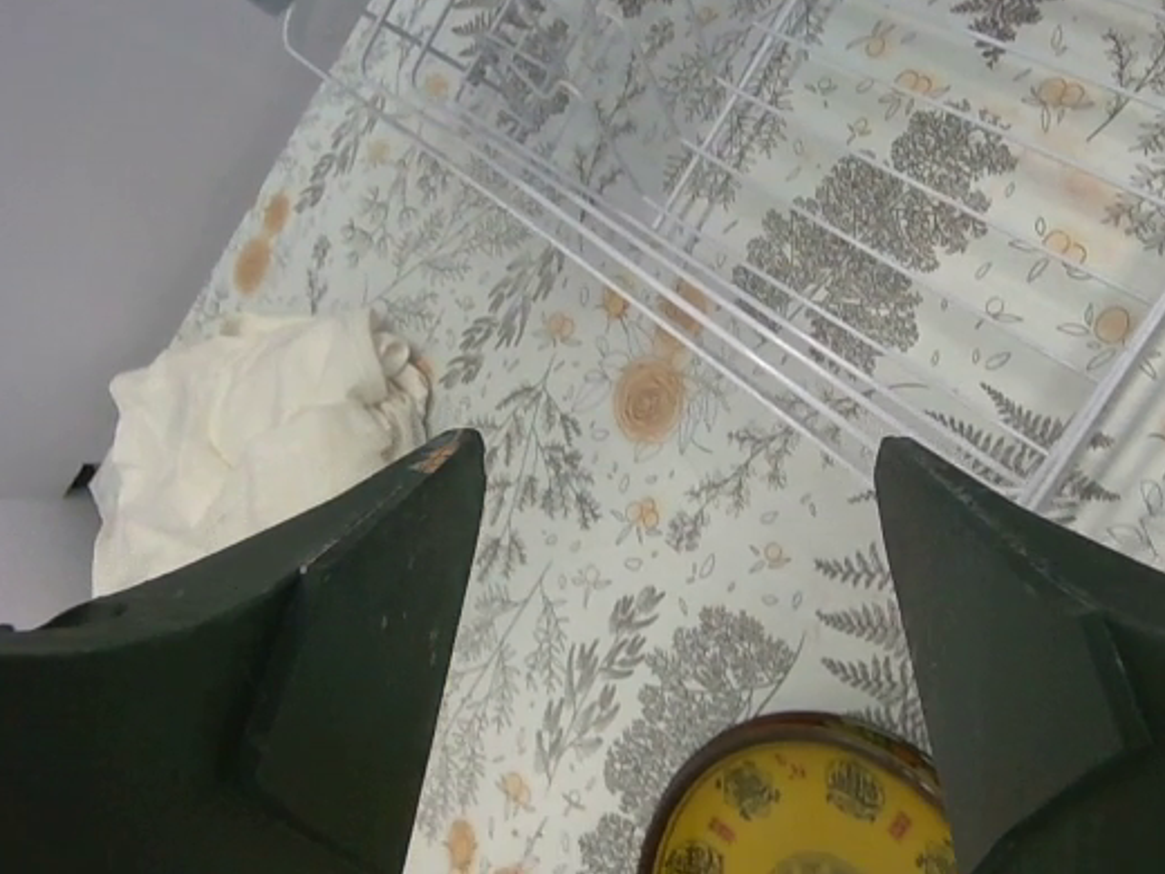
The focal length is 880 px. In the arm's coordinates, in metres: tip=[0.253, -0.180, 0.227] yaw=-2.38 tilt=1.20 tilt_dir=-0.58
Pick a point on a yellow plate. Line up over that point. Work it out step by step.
Yellow plate: pixel (796, 792)
Going straight down, the gripper lands at: (969, 520)
Gap right in the picture: about -0.068 m
Gap up in the picture: about -0.099 m
Picture right, in the arm's axes = (cos(yaw), sin(yaw)) = (cos(-2.38), sin(-2.38)) = (-0.724, -0.690)
Picture up, in the arm's axes = (-sin(yaw), cos(yaw)) = (0.690, -0.724)
Move = gap right * picture right + gap up * picture up = -0.068 * (-0.724, -0.690) + (-0.099) * (0.690, -0.724) = (-0.019, 0.119) m
Target = tip + move = (0.253, -0.180) + (-0.019, 0.119) = (0.234, -0.061) m
Length of the move = sqrt((-0.019)^2 + 0.119^2) = 0.121 m
Lined up before moving (within 0.02 m)? 0.121 >= 0.02, so no
